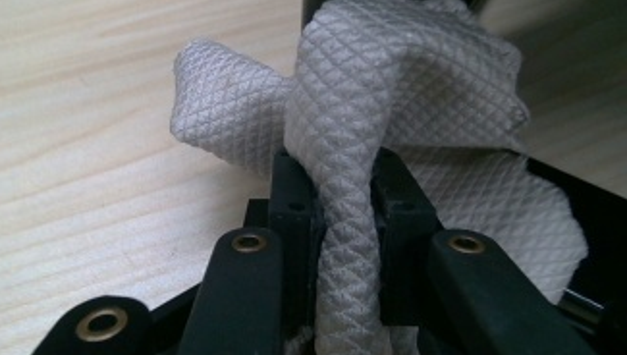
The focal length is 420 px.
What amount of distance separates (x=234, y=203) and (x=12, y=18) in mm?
139

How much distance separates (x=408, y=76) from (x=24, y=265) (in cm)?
11.7

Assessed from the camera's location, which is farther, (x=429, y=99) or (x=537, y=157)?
(x=537, y=157)

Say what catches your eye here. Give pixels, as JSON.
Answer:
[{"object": "white quilted cloth", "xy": [388, 120]}]

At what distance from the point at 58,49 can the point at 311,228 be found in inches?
5.87

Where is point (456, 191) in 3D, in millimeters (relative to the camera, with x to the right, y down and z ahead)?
(36, 4, 108)

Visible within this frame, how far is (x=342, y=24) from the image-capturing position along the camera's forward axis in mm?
82

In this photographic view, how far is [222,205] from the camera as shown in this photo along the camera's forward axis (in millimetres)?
131

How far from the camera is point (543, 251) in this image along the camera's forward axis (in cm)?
9.8

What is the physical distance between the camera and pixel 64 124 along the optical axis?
0.14 metres

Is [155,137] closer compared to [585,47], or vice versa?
[155,137]

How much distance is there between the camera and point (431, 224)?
78mm

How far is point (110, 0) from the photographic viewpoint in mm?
182

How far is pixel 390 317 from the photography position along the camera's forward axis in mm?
82

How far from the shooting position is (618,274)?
0.333ft

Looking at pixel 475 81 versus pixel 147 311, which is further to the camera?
pixel 475 81

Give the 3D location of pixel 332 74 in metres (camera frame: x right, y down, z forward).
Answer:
(0.004, -0.020, 0.082)

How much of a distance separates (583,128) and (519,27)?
0.06 m
